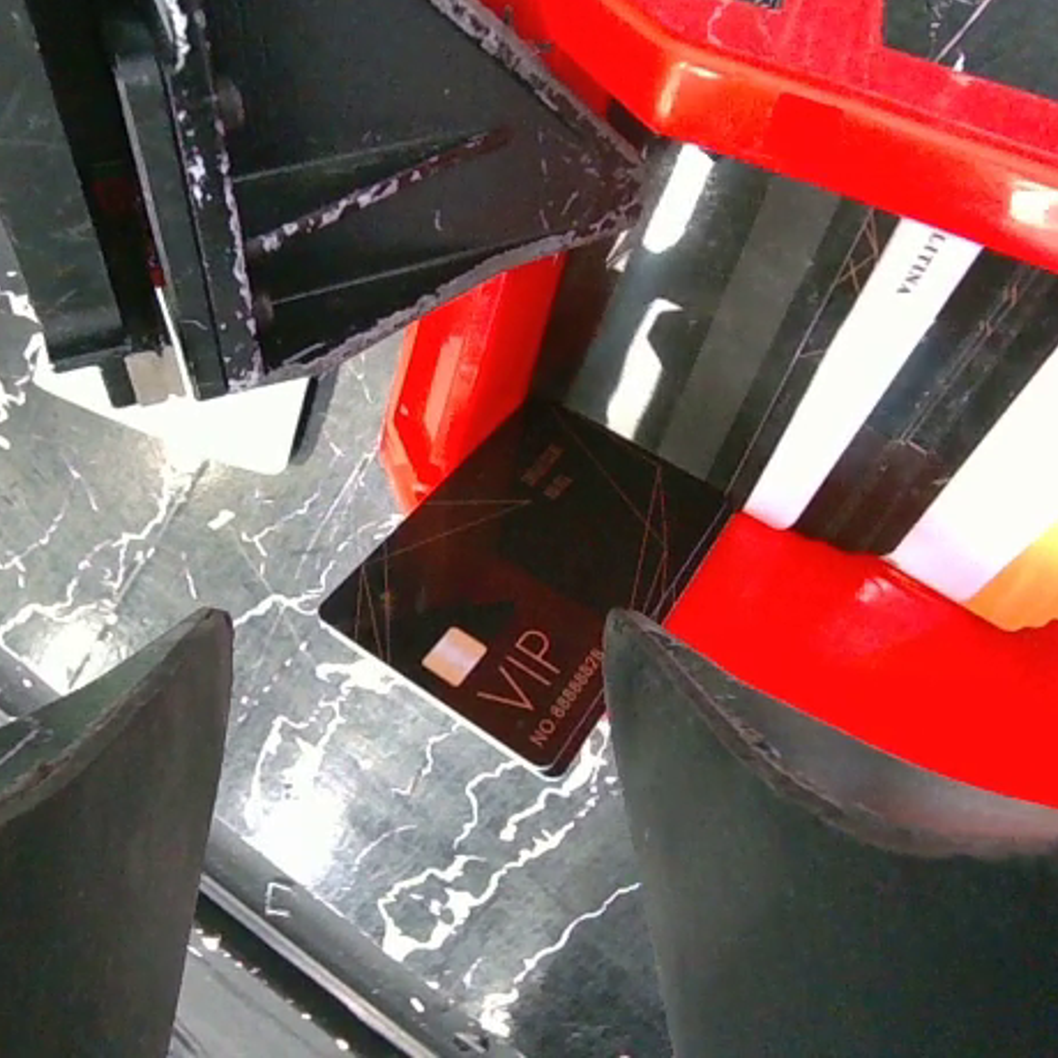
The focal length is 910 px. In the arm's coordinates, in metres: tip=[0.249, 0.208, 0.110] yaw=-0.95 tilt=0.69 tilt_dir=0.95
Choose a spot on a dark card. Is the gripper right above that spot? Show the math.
Dark card: pixel (563, 526)
Spot straight below the gripper: (480, 558)
Offset right in the picture ≈ 0.015 m
Offset up in the picture ≈ 0.004 m
Picture right, in the arm's axes = (cos(yaw), sin(yaw)) = (cos(-0.95), sin(-0.95)) = (0.582, -0.813)
Picture up, in the arm's axes = (-sin(yaw), cos(yaw)) = (0.813, 0.582)
Move = offset right · picture right + offset up · picture up = 0.015 · (0.582, -0.813) + 0.004 · (0.813, 0.582) = (0.012, -0.010) m
Goal = tip + move = (0.249, 0.208) + (0.012, -0.010) = (0.261, 0.198) m
Length of the move = √(0.012² + (-0.010)²) = 0.016 m
Lined up (within 0.02 m)? 0.016 < 0.02, so yes
